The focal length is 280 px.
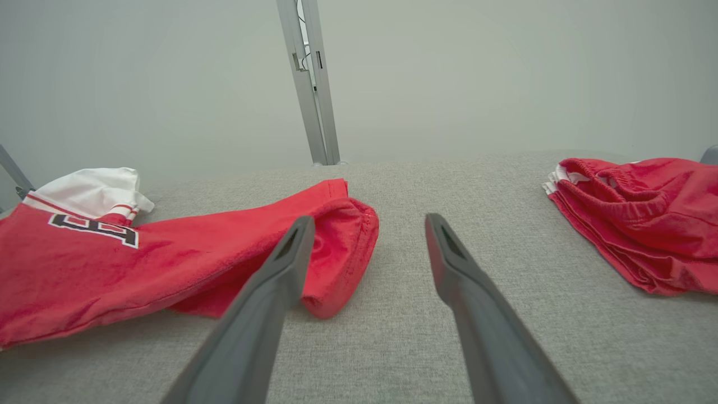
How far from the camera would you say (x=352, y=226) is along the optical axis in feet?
0.66

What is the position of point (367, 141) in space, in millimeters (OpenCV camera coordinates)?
(26, -150, 699)

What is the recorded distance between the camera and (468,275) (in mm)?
78

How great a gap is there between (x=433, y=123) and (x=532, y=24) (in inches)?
10.53

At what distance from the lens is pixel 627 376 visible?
149mm

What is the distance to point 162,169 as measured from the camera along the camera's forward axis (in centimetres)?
78.8

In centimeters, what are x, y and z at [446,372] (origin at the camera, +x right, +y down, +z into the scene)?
(5.3, 10.2, 16.1)

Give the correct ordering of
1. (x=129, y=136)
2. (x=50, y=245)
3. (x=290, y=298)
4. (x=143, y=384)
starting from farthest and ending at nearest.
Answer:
(x=129, y=136), (x=50, y=245), (x=143, y=384), (x=290, y=298)

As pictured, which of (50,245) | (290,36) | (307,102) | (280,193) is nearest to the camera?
(50,245)

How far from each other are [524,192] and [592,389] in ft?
0.67

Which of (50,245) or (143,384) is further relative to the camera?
(50,245)

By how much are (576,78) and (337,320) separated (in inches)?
28.39

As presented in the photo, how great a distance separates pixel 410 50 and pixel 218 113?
0.48 m

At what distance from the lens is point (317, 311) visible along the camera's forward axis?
0.621ft

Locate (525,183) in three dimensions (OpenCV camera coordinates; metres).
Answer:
(0.198, -0.020, 0.323)

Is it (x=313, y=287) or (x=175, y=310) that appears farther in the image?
(x=175, y=310)

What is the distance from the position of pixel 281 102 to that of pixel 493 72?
19.07 inches

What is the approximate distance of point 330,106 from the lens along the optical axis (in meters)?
0.66

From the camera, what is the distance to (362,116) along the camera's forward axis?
666 millimetres

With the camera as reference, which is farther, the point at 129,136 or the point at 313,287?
the point at 129,136

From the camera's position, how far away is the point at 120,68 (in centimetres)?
64.1

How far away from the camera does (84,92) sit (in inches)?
26.75

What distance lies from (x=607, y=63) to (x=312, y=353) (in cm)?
78.7
